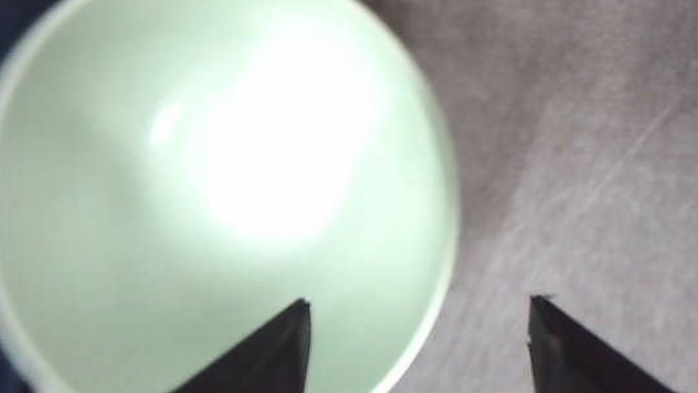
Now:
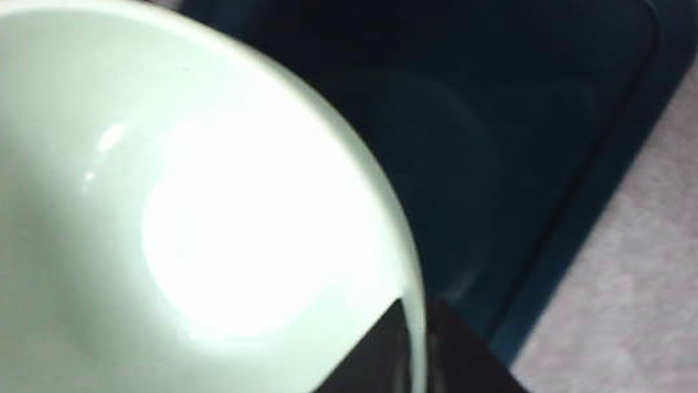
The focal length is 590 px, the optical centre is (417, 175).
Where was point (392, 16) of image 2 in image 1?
out of view
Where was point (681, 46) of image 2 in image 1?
out of view
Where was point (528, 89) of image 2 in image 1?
out of view
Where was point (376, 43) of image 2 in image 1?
out of view
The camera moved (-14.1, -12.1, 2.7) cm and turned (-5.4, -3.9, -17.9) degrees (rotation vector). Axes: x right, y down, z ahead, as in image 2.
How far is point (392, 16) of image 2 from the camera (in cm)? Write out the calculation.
Same point in image 1: out of view, so can't triangulate
Depth ≈ 19.3 cm
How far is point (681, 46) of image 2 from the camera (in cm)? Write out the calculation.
Same point in image 1: out of view, so can't triangulate
Depth ≈ 17.4 cm
